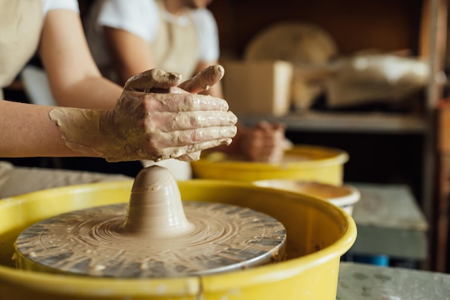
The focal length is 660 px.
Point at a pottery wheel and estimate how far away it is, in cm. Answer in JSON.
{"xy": [152, 237], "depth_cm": 74.9}
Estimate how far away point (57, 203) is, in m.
0.86
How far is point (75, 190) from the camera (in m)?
0.88
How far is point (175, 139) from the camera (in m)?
0.70
